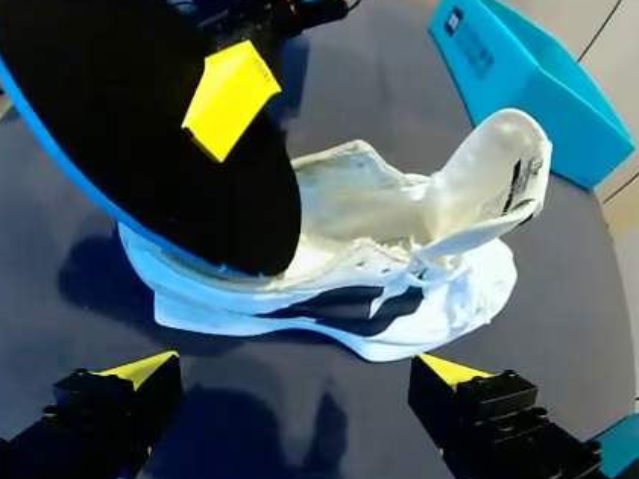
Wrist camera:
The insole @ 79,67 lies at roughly 53 millimetres from the camera.
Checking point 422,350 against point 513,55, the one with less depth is point 422,350.
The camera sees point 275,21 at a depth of 110 millimetres.
